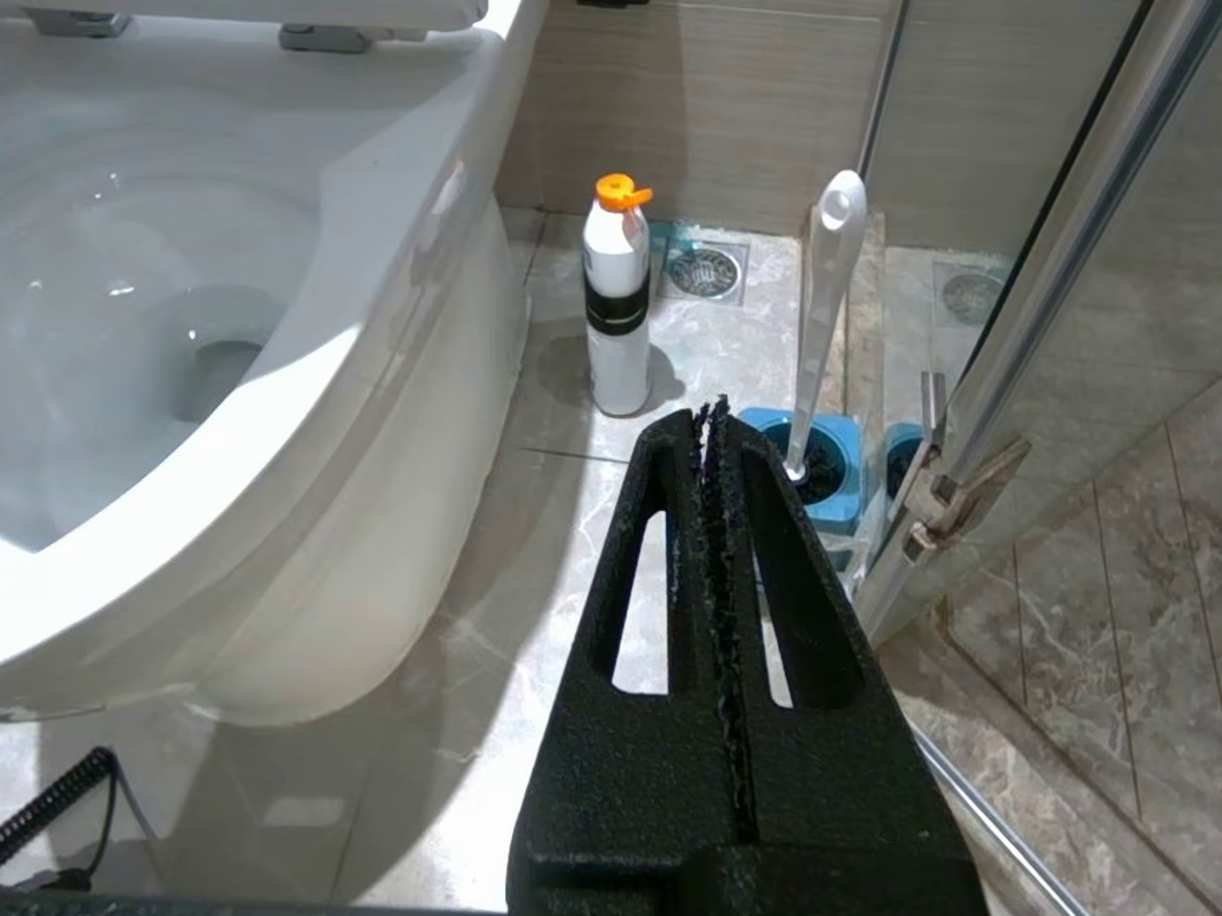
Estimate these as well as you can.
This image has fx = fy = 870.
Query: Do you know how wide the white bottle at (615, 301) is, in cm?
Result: 5.5 cm
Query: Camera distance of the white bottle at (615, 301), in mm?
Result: 699 mm
